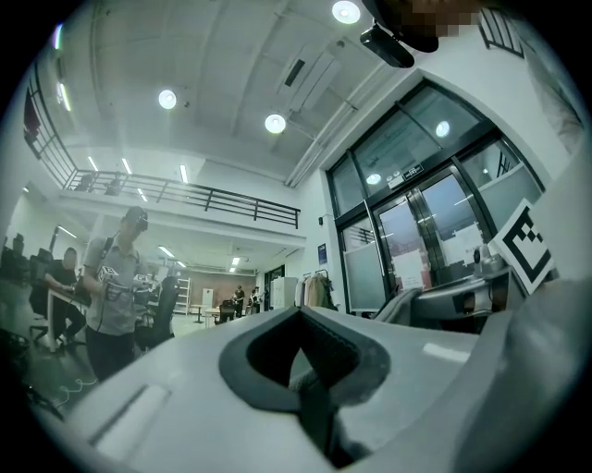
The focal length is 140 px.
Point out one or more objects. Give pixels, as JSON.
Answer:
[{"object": "person", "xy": [115, 286]}]

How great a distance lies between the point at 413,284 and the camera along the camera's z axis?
5.137ft

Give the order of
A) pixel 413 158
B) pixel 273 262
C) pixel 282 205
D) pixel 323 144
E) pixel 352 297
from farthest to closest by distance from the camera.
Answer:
pixel 273 262, pixel 282 205, pixel 323 144, pixel 352 297, pixel 413 158

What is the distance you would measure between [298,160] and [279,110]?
176.3 cm

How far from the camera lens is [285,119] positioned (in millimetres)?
2916

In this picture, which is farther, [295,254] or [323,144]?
[295,254]

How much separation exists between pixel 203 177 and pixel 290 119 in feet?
9.545

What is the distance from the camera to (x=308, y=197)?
12.908ft

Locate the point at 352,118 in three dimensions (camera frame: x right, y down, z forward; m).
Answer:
(1.328, -2.837, 2.575)

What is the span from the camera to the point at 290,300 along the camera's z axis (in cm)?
348.7

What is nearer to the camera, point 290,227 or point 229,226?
point 229,226

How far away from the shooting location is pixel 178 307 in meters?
4.669

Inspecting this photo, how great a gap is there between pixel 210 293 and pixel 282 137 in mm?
6850

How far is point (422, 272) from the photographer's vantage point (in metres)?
1.491

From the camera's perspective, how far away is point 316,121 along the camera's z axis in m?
3.264

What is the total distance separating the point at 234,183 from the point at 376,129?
3912 mm

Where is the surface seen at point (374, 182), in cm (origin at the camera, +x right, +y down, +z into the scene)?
(156.9, -113.2, 251.2)

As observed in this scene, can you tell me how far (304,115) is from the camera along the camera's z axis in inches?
122.60
